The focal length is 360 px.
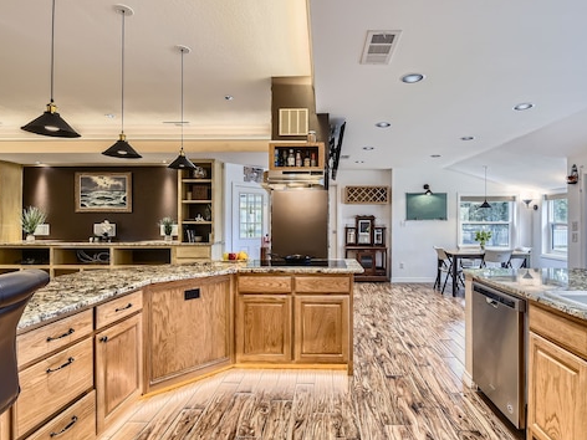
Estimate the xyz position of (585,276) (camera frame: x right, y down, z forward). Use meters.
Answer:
(2.16, 0.42, 2.51)

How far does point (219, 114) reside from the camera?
495 cm

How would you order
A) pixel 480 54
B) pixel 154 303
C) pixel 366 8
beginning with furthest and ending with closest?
pixel 154 303, pixel 480 54, pixel 366 8

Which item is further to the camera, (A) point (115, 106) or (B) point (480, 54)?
(A) point (115, 106)

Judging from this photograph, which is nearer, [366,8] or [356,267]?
[366,8]

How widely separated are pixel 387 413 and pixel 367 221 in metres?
5.72

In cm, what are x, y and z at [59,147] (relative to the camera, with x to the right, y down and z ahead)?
(-343, -108, 568)

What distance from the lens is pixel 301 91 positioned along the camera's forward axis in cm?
362

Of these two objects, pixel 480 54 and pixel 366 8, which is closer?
pixel 366 8

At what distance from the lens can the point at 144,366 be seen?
272cm

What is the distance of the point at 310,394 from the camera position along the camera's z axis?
108 inches

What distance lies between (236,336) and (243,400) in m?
0.63

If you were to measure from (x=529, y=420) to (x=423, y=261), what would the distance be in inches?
235

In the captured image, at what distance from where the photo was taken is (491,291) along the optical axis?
236 cm

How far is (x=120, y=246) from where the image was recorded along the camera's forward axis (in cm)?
613

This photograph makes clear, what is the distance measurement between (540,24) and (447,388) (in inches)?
101

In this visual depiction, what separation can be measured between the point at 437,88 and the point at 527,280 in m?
1.70

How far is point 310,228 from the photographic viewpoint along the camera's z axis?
14.1ft

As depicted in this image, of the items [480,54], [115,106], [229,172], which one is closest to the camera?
[480,54]

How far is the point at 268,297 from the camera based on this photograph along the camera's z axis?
3.17m

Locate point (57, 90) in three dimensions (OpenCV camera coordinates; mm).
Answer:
(-2512, -1398, 4133)

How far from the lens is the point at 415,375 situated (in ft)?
9.84

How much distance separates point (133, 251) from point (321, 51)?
209 inches
